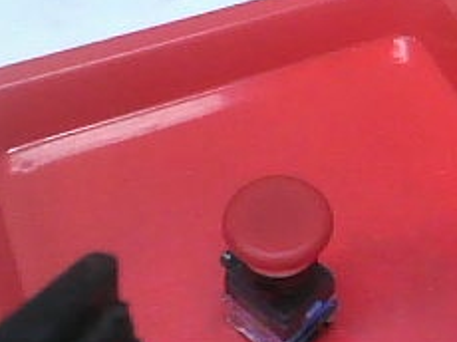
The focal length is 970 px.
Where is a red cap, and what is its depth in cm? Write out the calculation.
Pixel: (279, 221)
Opposite edges: (232, 196), (320, 251)
Apparent size = √((320 - 232)² + (251 - 196)²) = 104 px
True size ≈ 3.7 cm
Depth = focal length · true size / apparent size = 970 · 3.7 / 104 = 34.5 cm
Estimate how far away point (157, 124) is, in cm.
45.6
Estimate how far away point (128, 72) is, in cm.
44.8
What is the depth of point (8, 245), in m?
0.408
